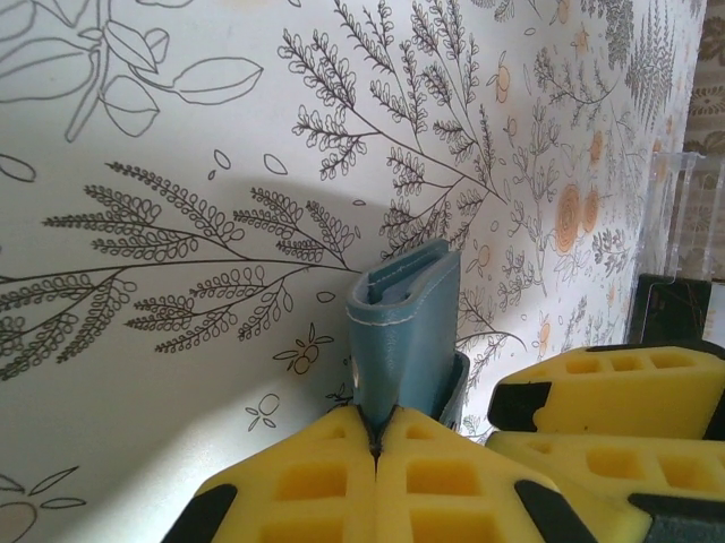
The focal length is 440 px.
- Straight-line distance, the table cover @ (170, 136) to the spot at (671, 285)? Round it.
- 45 cm.
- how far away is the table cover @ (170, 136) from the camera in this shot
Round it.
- 8 cm.
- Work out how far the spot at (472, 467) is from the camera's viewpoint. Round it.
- 7 cm.
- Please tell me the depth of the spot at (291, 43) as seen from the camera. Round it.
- 10 cm.
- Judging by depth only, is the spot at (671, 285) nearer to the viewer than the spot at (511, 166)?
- No.
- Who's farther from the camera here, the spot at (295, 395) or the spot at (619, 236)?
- The spot at (619, 236).
